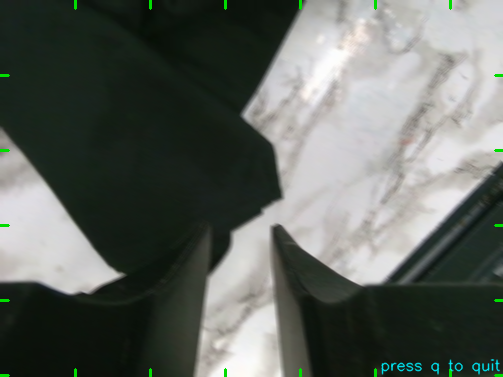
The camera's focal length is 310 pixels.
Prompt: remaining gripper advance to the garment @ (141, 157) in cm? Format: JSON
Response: {"answer_cm": 6.8}

